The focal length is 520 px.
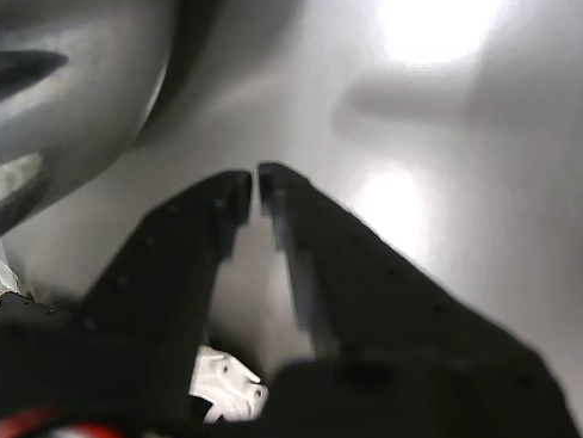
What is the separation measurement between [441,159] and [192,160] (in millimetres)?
89

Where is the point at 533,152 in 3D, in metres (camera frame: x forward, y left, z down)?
(0.112, -0.059, -0.016)

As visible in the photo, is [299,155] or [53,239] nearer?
[299,155]

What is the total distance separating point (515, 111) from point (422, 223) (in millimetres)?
44

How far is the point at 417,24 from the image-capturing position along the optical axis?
0.113 meters

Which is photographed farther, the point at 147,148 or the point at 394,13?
the point at 147,148

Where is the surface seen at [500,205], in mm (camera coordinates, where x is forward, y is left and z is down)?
(125, -54, -3)

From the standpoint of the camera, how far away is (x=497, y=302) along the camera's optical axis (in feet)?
0.455

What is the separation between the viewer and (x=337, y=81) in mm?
133

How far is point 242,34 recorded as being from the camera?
0.141 metres

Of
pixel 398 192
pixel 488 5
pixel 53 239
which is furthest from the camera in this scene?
pixel 53 239

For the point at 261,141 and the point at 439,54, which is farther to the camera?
the point at 261,141

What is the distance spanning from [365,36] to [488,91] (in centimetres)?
3.4

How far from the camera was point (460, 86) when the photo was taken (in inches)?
4.53

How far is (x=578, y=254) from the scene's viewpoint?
0.117 meters

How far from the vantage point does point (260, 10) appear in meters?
0.134

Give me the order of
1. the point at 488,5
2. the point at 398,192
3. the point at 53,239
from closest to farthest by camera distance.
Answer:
the point at 488,5 → the point at 398,192 → the point at 53,239

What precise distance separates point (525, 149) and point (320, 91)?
0.057 m

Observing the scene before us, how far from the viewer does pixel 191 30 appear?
15.0 cm

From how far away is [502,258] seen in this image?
0.131 metres

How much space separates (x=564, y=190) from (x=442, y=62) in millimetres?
44

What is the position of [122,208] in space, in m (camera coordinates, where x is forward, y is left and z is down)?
(0.219, 0.075, -0.005)

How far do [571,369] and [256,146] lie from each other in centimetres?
12.2
